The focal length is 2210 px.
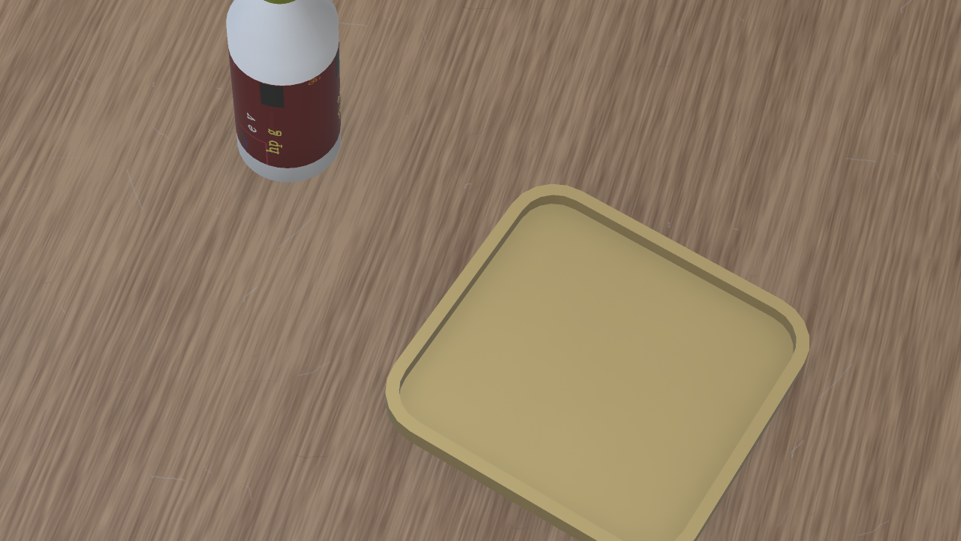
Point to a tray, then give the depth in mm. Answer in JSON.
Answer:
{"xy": [597, 371], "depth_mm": 1194}

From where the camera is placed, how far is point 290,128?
1202 millimetres

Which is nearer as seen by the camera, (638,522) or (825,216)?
(638,522)

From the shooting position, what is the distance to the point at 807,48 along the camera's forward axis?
4.304ft

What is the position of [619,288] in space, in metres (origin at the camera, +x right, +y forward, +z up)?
(0.077, 1.220, -0.010)

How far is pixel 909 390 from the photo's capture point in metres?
1.200

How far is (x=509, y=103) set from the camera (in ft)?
4.209

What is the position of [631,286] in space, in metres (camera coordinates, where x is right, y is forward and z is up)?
(0.083, 1.221, -0.009)

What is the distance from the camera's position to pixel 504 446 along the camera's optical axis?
3.835 ft

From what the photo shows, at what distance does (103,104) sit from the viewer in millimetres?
1270

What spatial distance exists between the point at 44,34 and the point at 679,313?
40.7 centimetres

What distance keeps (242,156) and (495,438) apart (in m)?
0.225

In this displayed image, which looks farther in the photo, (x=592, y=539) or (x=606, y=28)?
(x=606, y=28)

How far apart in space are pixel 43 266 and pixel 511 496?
11.45 inches

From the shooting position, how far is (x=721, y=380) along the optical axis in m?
1.194

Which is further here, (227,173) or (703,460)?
(227,173)

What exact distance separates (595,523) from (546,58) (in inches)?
11.73

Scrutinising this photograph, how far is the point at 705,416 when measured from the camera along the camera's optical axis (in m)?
1.183
